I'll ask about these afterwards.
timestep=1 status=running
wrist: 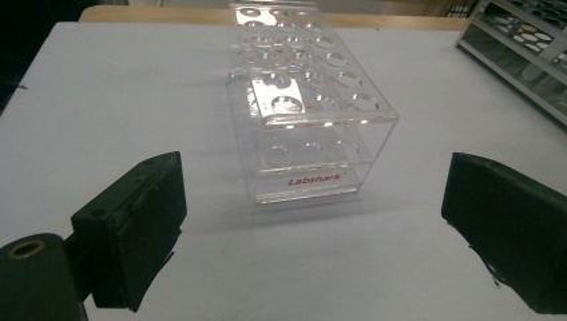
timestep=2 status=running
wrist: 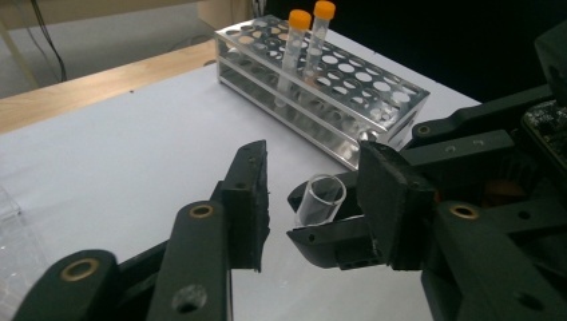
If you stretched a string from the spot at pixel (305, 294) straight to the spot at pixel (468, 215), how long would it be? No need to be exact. From the spot at pixel (305, 294) to the spot at pixel (468, 215) it is 18 centimetres.
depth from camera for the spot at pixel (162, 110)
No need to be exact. The camera is separated from the spot at pixel (162, 110) by 35 centimetres.
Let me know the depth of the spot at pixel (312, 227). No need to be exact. The distance between the lens and the spot at pixel (312, 227) is 12 centimetres.
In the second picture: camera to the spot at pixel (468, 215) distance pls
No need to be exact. The spot at pixel (468, 215) sits 7 centimetres from the camera.
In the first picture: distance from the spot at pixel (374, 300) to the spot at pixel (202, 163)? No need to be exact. Between the spot at pixel (374, 300) and the spot at pixel (202, 163), the distance is 14 centimetres.
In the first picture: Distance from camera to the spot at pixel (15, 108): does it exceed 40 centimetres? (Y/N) N
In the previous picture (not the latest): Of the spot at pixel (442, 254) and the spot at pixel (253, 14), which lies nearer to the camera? Looking at the spot at pixel (442, 254) and the spot at pixel (253, 14), the camera sits closer to the spot at pixel (442, 254).
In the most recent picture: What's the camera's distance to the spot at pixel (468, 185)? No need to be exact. Looking through the camera, the spot at pixel (468, 185) is about 13 centimetres away.
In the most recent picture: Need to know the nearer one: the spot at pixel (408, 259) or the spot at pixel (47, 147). The nearer to the camera, of the spot at pixel (408, 259) and the spot at pixel (47, 147), is the spot at pixel (408, 259).
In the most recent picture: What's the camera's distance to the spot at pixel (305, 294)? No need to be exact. The estimated depth of the spot at pixel (305, 294) from the camera is 22 centimetres.
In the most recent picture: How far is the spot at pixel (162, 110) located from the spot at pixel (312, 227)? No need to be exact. The distance from the spot at pixel (162, 110) to the spot at pixel (312, 227) is 30 centimetres.
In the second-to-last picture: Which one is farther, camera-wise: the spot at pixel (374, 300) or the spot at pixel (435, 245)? Between the spot at pixel (435, 245) and the spot at pixel (374, 300), the one that lies farther from the camera is the spot at pixel (435, 245).
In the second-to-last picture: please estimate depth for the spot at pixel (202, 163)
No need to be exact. Judging by eye, the spot at pixel (202, 163) is 21 centimetres from the camera.
